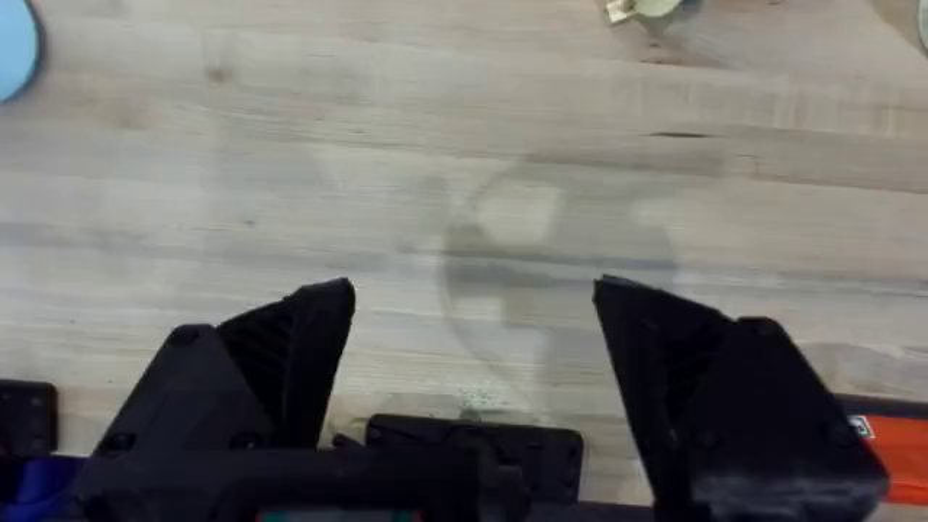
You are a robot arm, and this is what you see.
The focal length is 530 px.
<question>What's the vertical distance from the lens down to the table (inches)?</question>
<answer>The camera is at 18.7 in.</answer>
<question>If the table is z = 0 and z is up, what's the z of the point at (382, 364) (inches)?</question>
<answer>Its height is 0.0 in.</answer>
